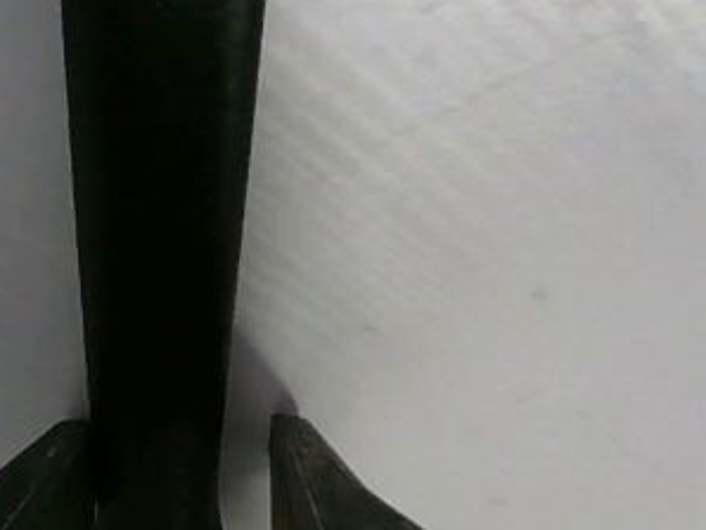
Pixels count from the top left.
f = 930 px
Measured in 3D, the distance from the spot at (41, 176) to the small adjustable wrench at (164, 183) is 1.8 cm.
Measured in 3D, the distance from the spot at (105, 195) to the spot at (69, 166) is 0.9 cm.
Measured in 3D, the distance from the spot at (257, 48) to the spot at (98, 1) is 1.9 cm.
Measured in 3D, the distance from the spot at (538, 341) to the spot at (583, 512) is 3.9 cm.
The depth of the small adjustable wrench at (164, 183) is 11.3 cm.
